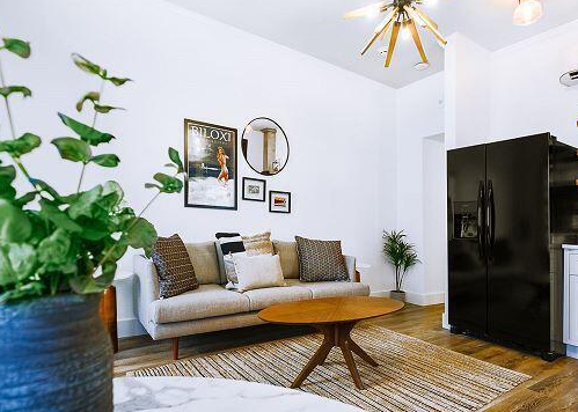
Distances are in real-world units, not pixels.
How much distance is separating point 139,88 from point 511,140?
11.6 ft

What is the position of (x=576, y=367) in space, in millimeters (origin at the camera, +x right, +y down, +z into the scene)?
(2267, 1269, 2859)

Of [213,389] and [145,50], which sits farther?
[145,50]

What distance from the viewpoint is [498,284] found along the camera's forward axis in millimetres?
3312

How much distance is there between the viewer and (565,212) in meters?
3.18

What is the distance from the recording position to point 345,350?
256 cm

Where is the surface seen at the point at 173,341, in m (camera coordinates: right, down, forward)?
(-0.95, 1.12, 3.17)

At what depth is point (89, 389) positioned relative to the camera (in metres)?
0.50

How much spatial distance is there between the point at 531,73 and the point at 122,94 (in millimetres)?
4322

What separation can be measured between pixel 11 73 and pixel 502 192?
169 inches

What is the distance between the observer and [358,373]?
102 inches

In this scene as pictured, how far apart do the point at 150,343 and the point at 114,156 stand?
127 inches

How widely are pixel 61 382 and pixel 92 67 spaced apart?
44 centimetres

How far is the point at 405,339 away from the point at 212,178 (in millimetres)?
2533

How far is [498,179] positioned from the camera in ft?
10.9

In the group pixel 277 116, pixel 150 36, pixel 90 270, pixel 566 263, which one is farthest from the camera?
pixel 277 116

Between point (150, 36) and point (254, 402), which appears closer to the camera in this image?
point (254, 402)

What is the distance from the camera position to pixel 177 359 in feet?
9.86

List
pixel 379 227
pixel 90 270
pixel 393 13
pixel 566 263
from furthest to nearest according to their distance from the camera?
pixel 379 227 → pixel 566 263 → pixel 393 13 → pixel 90 270

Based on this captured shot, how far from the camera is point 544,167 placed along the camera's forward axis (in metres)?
3.00

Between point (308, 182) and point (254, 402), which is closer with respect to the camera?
point (254, 402)

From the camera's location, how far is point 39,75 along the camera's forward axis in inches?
124

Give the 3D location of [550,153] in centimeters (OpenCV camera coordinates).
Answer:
(224, -45, 301)
